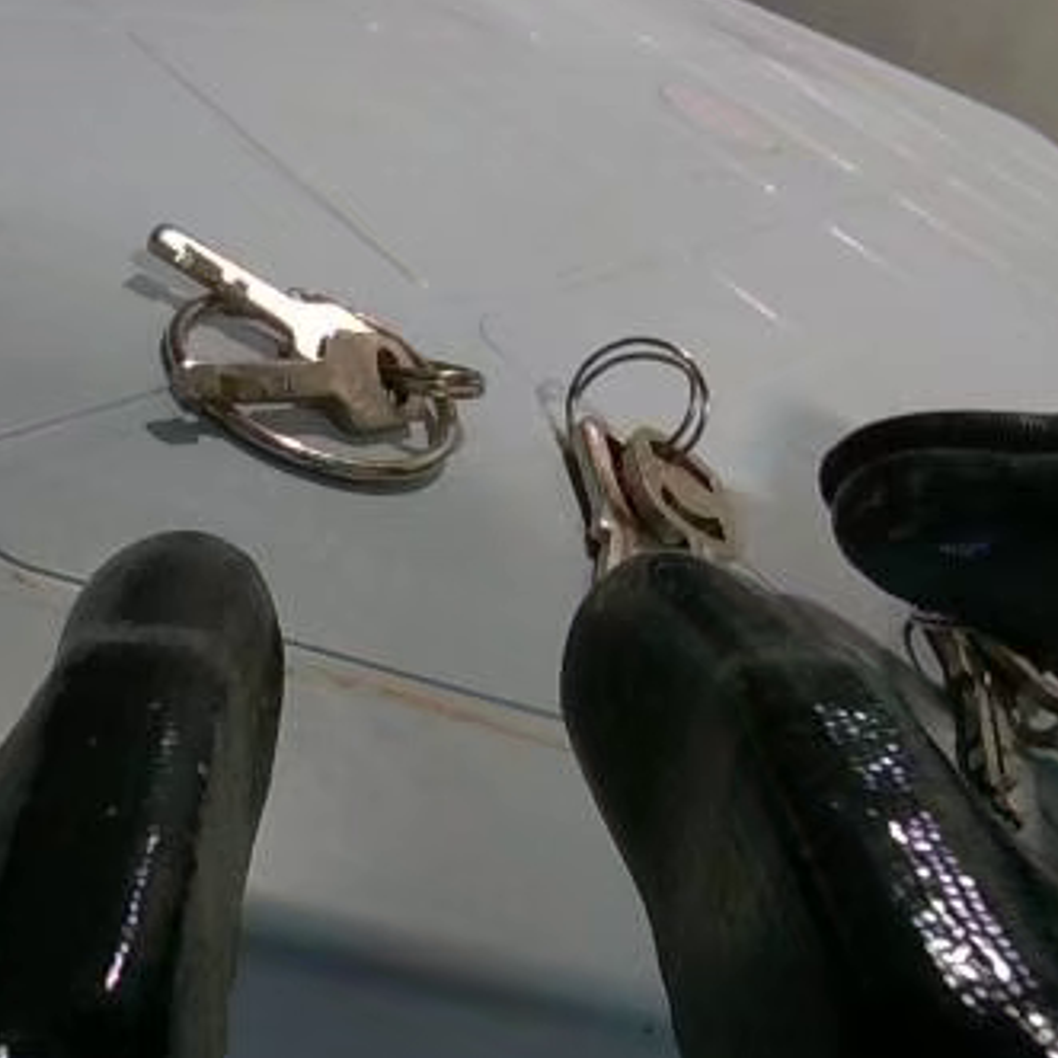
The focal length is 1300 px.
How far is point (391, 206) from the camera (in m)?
0.263
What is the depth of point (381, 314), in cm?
21.6
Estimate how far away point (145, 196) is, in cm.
21.8
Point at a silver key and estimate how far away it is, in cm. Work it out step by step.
Pixel: (302, 318)
Opposite edges: (147, 244), (327, 334)
Apparent span = √((327 − 147)² + (334 − 244)²) = 201 px
Real span ≈ 3.1 cm
Depth = focal length × real span / apparent span = 1300 × 3.1 / 201 = 20.0 cm
